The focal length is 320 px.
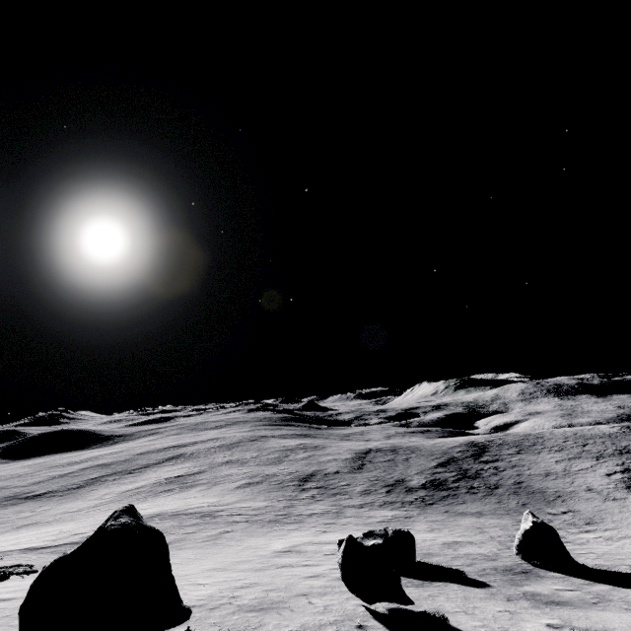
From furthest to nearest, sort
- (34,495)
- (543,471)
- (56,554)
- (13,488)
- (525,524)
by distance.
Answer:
(13,488) → (34,495) → (543,471) → (56,554) → (525,524)

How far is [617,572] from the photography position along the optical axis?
14078 mm

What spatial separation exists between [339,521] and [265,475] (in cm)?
2235

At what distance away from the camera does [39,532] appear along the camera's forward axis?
2480cm

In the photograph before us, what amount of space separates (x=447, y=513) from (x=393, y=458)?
21459 mm

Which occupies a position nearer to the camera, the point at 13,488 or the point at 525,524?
the point at 525,524

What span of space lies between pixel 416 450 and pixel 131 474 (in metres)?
52.1

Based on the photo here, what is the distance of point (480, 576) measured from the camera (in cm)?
1297

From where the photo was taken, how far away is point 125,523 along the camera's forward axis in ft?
24.4

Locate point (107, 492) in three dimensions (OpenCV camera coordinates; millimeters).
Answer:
(-31575, 26925, 48000)

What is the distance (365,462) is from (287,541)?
32.0m

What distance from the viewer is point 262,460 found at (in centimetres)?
5569

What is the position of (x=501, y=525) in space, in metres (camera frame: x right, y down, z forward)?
(14.75, 16.71, 25.05)

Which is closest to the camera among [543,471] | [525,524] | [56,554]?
[525,524]

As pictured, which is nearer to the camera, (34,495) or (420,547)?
(420,547)

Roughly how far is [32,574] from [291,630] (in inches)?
532

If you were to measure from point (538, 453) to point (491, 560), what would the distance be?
4057cm

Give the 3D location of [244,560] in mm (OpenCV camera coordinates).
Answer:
(-3375, 11570, 14898)

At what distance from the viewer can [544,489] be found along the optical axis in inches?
1314

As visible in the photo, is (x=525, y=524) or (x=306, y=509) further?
(x=306, y=509)

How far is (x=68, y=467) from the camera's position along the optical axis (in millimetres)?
73438

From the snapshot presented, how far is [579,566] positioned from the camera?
46.8 ft

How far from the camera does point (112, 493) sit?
4684cm
